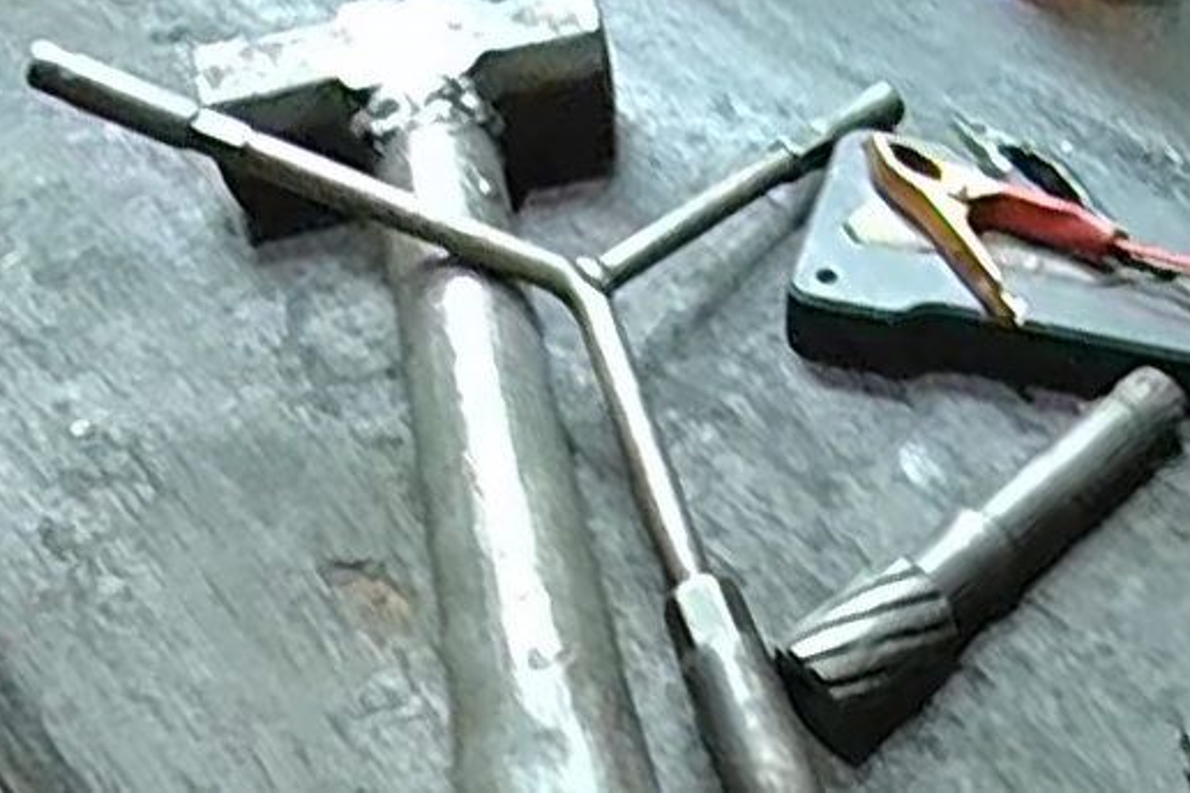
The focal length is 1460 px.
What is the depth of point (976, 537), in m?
0.307
